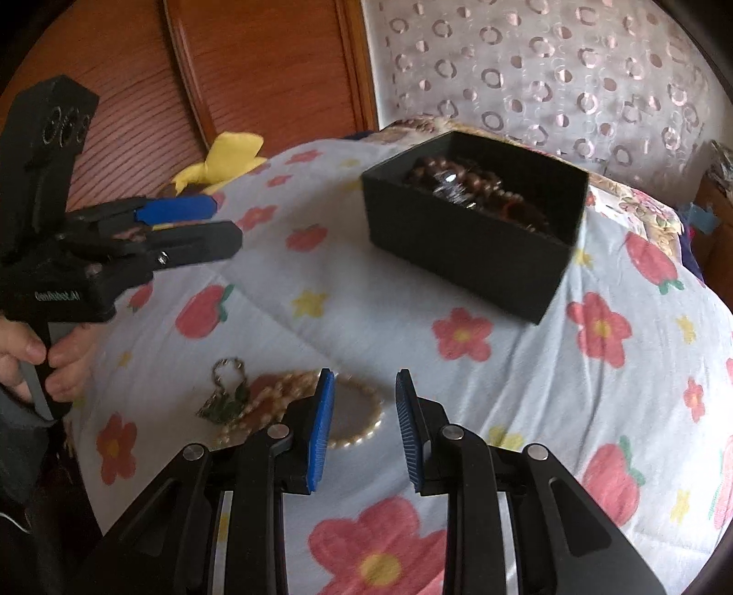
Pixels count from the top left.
Camera-to-spot at pixel (438, 489) range? 7 centimeters.
is the spot at pixel (275, 152) further away than 60 centimeters from cam Yes.
Kindly provide the distance between the bed seen at (527, 380) and the black box seen at (472, 229). 8 centimeters.
